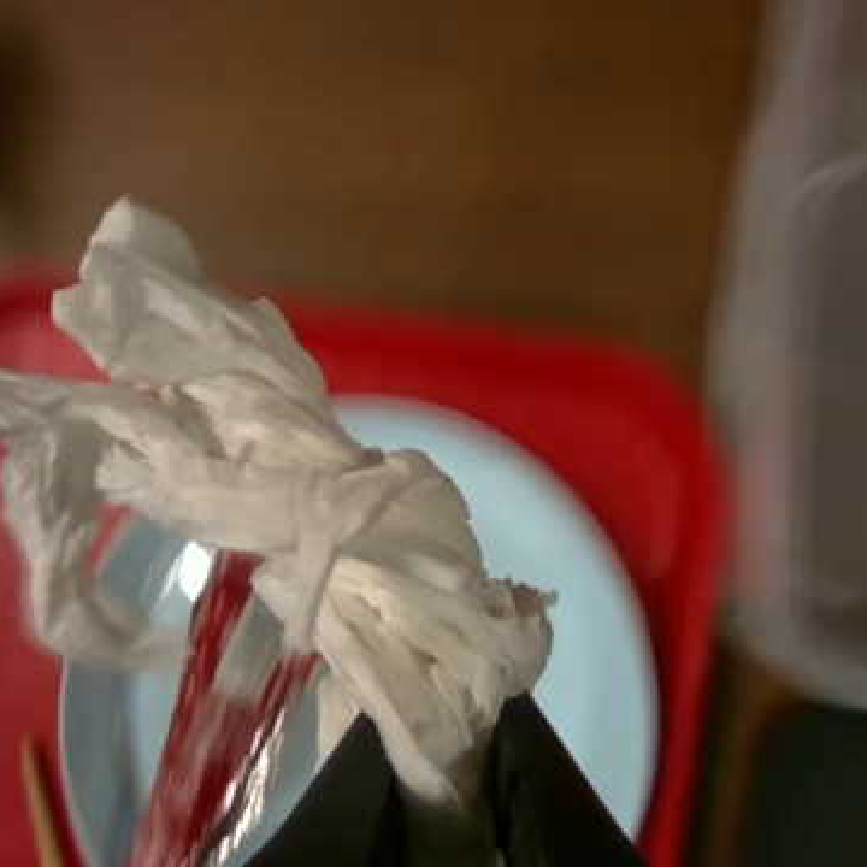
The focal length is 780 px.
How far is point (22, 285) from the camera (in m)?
0.289
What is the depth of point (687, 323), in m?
0.262
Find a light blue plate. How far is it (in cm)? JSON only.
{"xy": [545, 545], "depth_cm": 24.2}
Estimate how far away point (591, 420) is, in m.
0.259
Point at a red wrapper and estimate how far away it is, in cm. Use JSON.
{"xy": [246, 675], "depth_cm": 23.7}
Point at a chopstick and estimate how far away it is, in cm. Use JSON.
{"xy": [42, 820], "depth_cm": 26.1}
